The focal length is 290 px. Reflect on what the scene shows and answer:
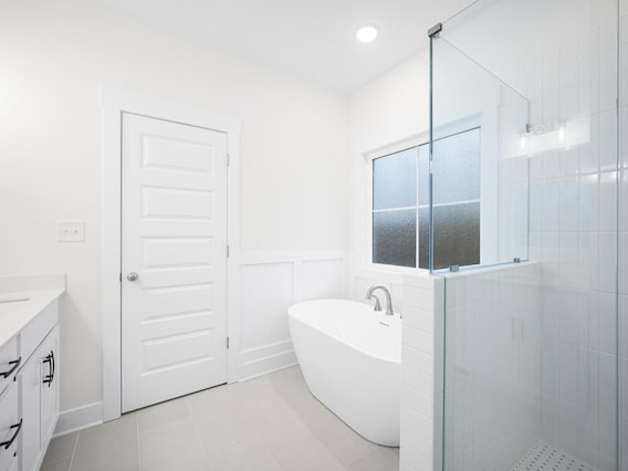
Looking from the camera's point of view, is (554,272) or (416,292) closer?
(416,292)

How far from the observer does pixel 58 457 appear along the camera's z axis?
1.52 metres

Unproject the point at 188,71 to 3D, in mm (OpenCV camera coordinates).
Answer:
(-920, -1208, 2121)

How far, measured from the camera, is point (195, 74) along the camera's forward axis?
215 cm

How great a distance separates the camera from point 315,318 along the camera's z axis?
241 cm

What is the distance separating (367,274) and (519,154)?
159 cm

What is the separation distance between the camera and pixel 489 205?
1.34 metres

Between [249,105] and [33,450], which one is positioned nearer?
[33,450]

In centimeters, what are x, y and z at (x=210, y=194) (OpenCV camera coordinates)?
(-78, -31, 218)

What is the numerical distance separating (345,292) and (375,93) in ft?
6.37

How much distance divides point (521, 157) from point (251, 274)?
1973 mm

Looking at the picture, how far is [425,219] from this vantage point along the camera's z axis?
241cm

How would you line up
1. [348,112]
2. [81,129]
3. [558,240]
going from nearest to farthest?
[558,240] < [81,129] < [348,112]

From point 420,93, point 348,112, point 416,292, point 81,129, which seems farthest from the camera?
point 348,112

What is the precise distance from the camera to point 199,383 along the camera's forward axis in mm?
2140

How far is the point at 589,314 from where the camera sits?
128cm

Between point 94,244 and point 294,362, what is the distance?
1.80 meters

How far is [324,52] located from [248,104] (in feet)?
2.44

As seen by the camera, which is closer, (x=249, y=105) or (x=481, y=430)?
(x=481, y=430)

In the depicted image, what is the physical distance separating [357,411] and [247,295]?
3.92 ft

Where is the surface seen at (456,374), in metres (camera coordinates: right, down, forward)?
(0.54, 0.53, 1.08)

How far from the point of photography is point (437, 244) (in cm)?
112

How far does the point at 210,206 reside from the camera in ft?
7.17
